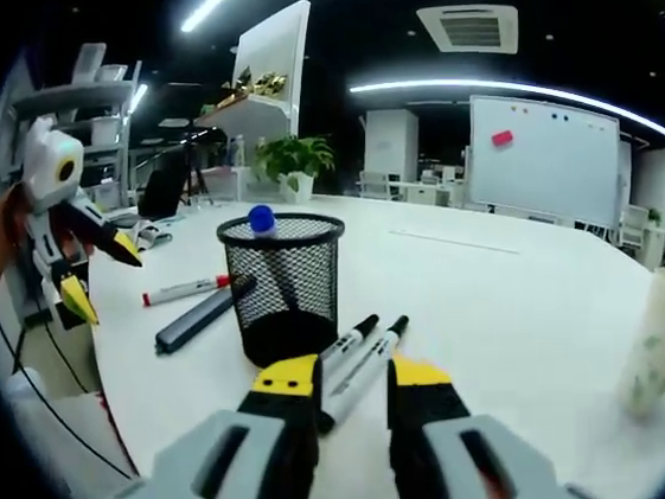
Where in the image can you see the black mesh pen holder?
(282,301)

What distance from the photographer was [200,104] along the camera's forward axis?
1.090 meters

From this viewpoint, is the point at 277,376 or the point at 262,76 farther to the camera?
the point at 262,76

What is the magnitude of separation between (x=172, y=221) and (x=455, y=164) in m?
5.758

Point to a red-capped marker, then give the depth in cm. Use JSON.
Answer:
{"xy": [186, 290], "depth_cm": 25.5}

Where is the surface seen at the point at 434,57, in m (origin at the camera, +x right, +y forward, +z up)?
(1.296, 2.393, 2.574)

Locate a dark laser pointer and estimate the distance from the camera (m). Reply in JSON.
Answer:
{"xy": [202, 318], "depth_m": 0.201}

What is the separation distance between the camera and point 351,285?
0.302m

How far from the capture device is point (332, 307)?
171 millimetres

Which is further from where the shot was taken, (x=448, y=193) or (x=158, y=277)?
(x=448, y=193)

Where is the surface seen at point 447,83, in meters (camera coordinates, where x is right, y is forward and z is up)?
(1.736, 2.955, 2.598)

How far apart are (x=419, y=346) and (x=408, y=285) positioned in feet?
0.406

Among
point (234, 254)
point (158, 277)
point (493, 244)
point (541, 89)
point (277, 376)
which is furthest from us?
point (541, 89)

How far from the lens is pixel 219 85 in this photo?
36.46 inches

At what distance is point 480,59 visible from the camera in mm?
2111

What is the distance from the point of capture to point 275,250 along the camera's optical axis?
0.435 ft

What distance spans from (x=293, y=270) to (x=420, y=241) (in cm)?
41.0

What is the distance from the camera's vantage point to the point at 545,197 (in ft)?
2.883

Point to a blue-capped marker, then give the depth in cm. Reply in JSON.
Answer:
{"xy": [262, 221], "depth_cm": 12.6}

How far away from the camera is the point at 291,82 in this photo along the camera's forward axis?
3.863 feet

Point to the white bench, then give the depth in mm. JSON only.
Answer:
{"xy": [524, 309], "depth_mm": 213}

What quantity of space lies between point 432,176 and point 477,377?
5874 millimetres
